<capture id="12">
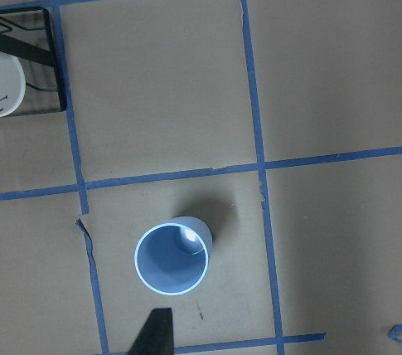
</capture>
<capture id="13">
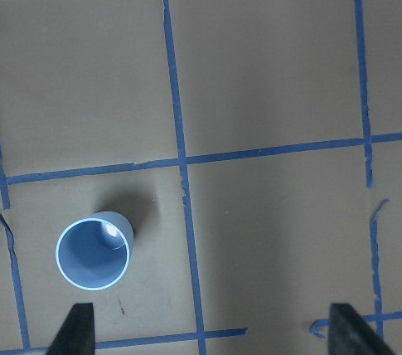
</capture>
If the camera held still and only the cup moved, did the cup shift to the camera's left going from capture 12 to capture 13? Yes.
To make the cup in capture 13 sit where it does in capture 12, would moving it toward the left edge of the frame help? No.
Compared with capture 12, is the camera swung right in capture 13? Yes.
